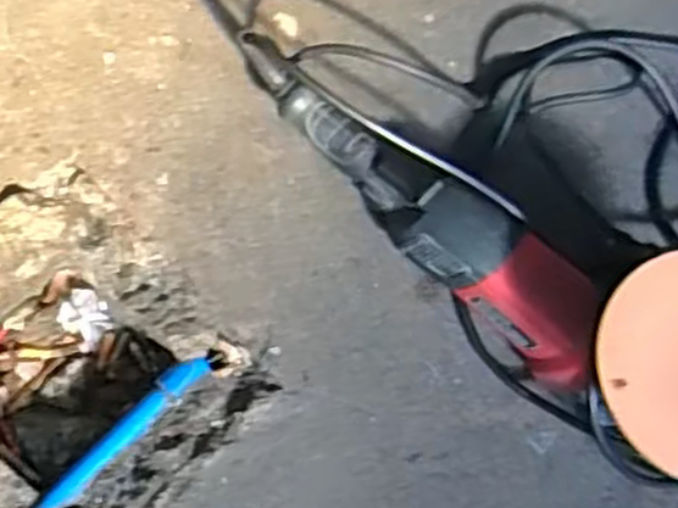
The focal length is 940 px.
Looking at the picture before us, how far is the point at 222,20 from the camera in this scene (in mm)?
790

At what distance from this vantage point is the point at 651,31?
32.89 inches

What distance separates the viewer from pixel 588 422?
68.4 centimetres

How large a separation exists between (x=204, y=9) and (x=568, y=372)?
0.41 metres

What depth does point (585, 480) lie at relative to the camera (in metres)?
0.71

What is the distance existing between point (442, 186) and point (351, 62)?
0.516 ft

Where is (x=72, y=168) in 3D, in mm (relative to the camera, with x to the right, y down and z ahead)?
(-210, -67, 728)

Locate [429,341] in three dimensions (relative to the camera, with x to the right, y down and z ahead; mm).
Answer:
(68, 68, 723)

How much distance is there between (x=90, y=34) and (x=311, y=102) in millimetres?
202

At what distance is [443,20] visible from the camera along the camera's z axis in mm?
817

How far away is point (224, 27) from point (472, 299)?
1.009ft

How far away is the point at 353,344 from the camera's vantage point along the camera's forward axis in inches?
28.18

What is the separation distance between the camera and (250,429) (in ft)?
2.23

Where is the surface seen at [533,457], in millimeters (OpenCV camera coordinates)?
(144, 153, 710)

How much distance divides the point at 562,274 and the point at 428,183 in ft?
0.37

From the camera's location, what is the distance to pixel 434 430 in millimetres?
706

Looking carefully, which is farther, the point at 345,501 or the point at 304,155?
the point at 304,155

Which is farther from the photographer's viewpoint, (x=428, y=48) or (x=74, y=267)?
(x=428, y=48)

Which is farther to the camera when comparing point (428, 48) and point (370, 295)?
point (428, 48)

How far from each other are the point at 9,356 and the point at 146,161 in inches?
7.61

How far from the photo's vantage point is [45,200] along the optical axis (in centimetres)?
72.1
